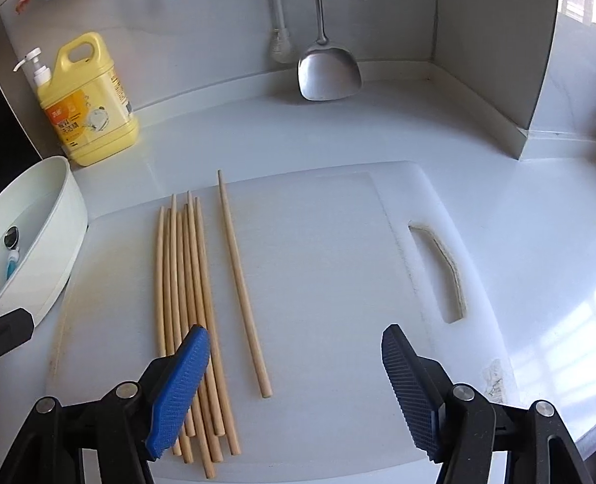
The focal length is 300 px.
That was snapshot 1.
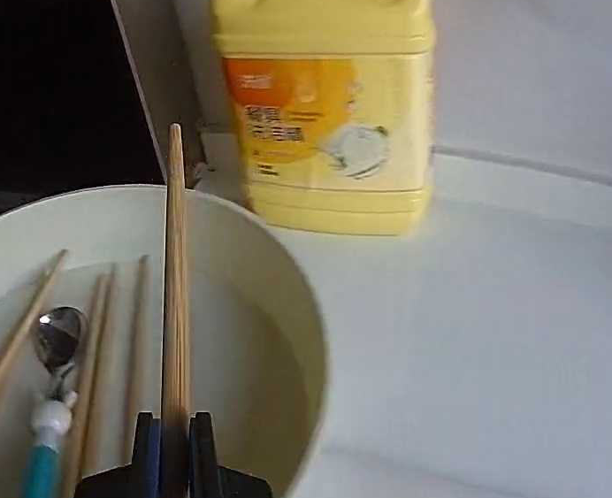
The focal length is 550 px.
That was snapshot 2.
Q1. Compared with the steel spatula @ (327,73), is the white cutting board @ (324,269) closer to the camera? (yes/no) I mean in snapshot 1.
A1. Yes.

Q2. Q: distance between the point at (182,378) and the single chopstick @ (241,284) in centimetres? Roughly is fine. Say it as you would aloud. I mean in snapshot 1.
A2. Fifteen centimetres.

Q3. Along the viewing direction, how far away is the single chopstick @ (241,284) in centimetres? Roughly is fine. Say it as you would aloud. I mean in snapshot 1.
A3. Twenty-three centimetres.

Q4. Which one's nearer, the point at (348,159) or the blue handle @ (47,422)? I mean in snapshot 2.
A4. The blue handle @ (47,422).

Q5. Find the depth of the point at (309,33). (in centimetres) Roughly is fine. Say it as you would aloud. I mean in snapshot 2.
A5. Thirty centimetres.

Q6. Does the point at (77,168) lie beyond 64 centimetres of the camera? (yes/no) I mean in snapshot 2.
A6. No.

